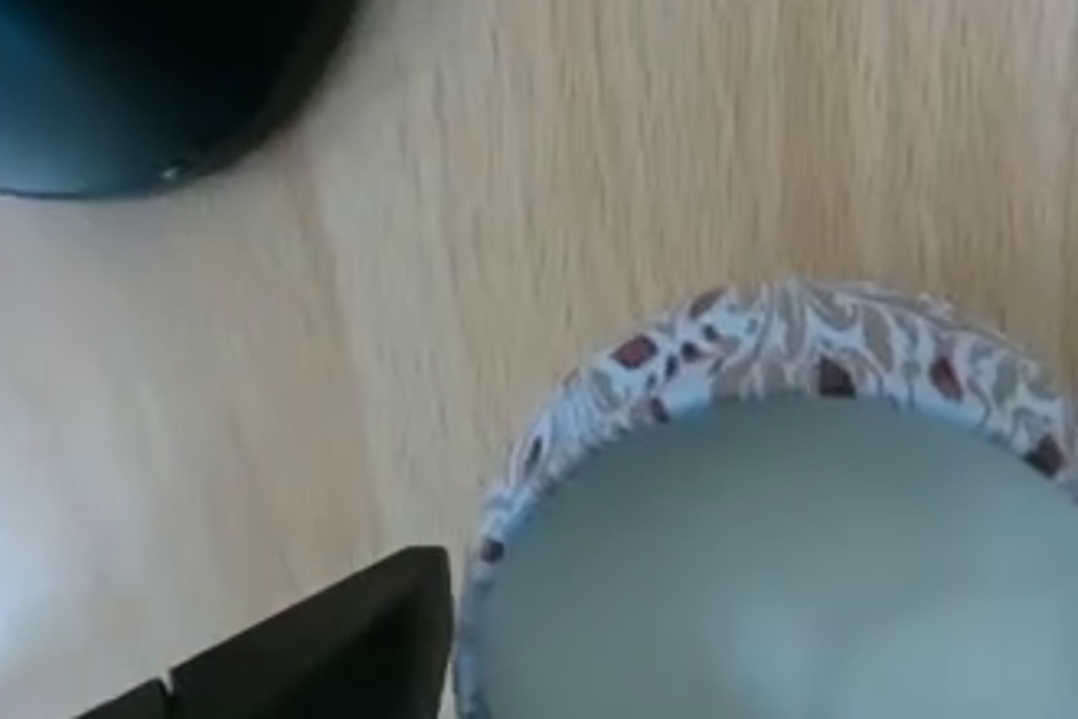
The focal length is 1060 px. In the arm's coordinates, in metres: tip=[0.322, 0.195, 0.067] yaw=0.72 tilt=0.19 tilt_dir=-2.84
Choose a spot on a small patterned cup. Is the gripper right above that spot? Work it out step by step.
Small patterned cup: pixel (815, 632)
Spot straight below the gripper: (792, 592)
Offset right in the image ≈ 0.003 m
Offset up in the image ≈ 0.005 m, after correcting for the viewing angle (in raw pixels, the point is below the landing spot)
Image right, in the arm's axes = (cos(yaw), sin(yaw)) = (cos(0.72), sin(0.72)) = (0.752, 0.659)
Image up, in the arm's axes = (-sin(yaw), cos(yaw)) = (-0.659, 0.752)
Move = offset right * image right + offset up * image up = 0.003 * (0.752, 0.659) + 0.005 * (-0.659, 0.752) = (-0.001, 0.006) m
Target = tip + move = (0.322, 0.195) + (-0.001, 0.006) = (0.321, 0.201) m
Distance to move = sqrt((-0.001)^2 + 0.006^2) = 0.006 m
Lined up (within 0.02 m)? 0.006 < 0.02, so yes
